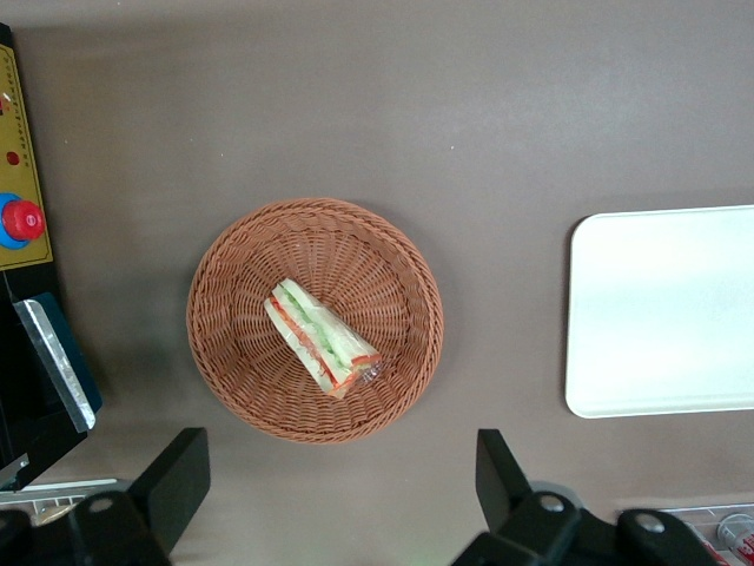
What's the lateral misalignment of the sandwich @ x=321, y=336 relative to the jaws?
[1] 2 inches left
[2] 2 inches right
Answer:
1
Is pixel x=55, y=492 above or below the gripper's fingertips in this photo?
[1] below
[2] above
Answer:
1
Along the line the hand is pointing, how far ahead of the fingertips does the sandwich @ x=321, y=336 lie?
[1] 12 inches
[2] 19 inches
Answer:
1
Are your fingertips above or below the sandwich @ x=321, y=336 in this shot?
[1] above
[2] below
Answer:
2
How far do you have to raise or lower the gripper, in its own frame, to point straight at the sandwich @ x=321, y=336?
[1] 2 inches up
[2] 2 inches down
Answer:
2
